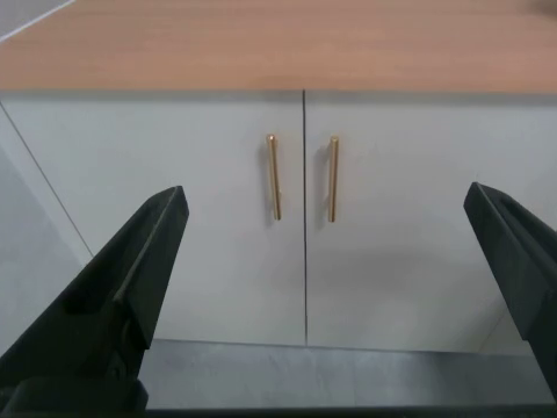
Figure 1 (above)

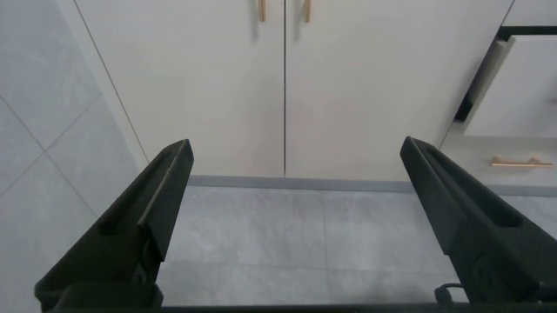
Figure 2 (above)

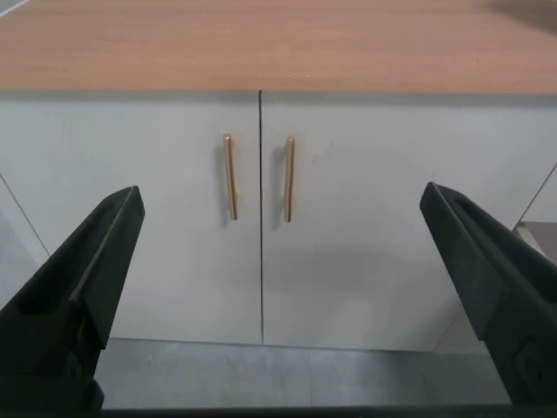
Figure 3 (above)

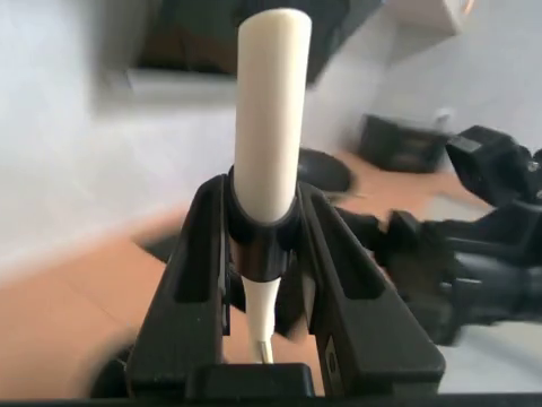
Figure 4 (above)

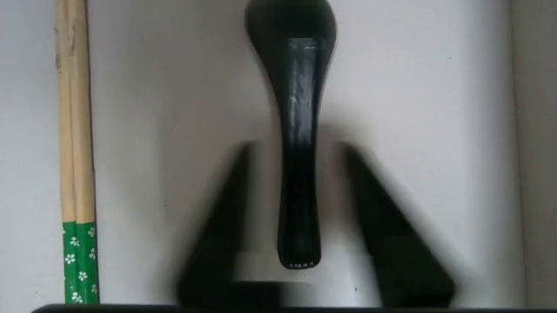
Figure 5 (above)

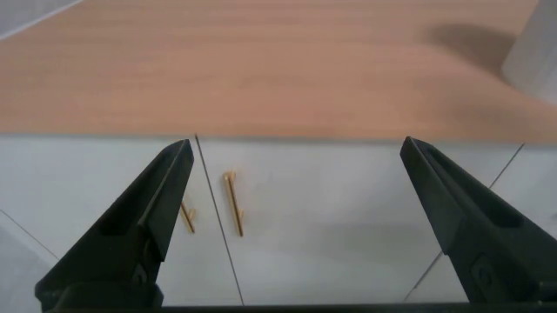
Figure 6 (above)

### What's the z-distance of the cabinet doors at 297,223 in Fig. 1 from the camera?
63.9cm

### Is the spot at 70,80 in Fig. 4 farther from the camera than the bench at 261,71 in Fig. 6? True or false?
true

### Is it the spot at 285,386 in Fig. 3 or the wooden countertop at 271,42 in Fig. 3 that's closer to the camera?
the wooden countertop at 271,42 in Fig. 3

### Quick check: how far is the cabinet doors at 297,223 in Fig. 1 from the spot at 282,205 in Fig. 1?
4.7cm

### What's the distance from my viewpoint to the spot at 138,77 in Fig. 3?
44.7cm

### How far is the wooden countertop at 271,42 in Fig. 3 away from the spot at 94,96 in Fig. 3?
25.4cm

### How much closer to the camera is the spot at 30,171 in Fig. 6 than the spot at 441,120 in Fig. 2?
28.3cm

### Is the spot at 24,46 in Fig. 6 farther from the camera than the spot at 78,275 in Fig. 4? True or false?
false

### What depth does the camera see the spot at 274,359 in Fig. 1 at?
103.7cm

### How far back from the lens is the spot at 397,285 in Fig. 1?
74.0cm

